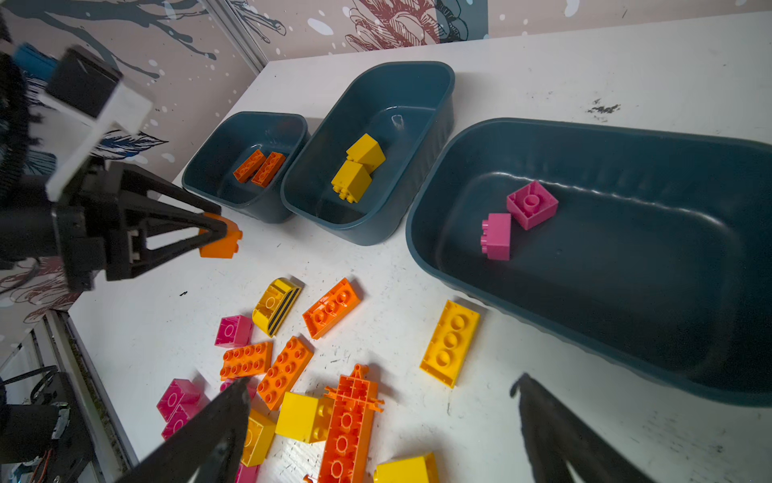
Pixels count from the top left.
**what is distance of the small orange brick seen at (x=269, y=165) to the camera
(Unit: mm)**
around 483 millimeters

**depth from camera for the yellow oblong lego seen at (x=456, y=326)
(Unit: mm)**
around 247 millimeters

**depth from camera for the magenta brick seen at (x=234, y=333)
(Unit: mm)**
around 330 millimeters

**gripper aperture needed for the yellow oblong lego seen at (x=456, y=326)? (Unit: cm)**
around 3.2 centimeters

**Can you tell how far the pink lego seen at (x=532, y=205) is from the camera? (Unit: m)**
around 0.256 meters

